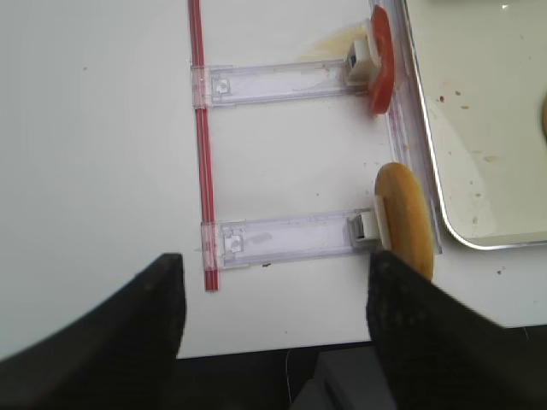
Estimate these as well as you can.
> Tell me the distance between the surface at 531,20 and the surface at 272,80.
roughly 24.1 cm
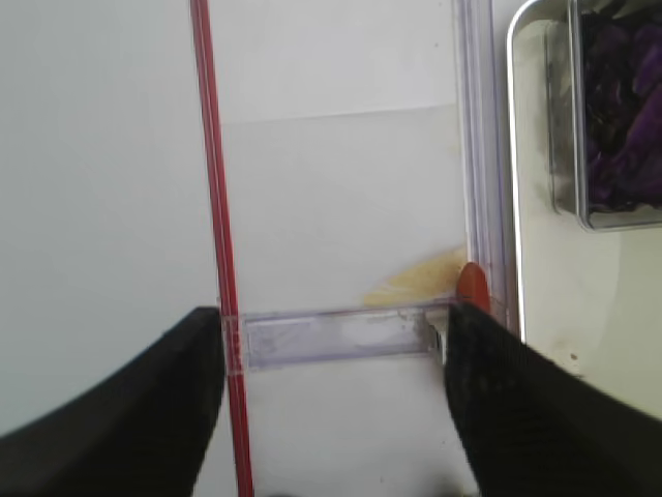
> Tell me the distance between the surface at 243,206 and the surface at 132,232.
roughly 7.4 cm
